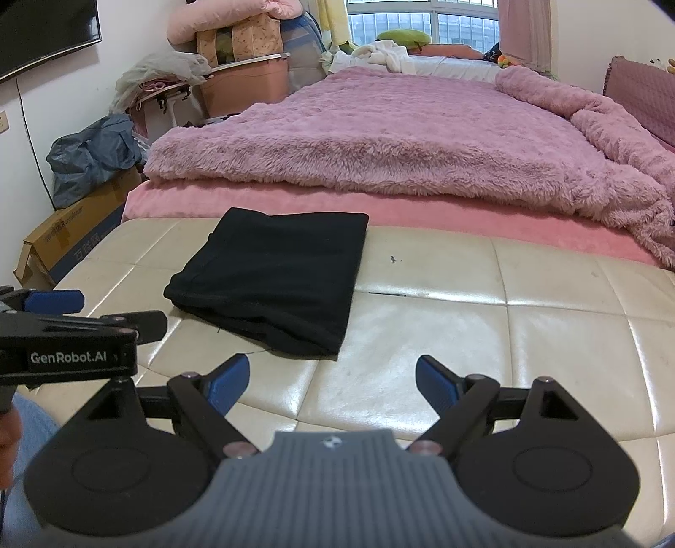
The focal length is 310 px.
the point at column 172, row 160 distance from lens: 63 centimeters
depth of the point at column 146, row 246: 55 centimeters
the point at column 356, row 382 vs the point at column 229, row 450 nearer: the point at column 229, row 450
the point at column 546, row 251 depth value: 41 centimeters
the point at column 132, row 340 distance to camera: 11 centimeters
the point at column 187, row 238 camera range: 54 centimeters
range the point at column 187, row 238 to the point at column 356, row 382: 42 centimeters
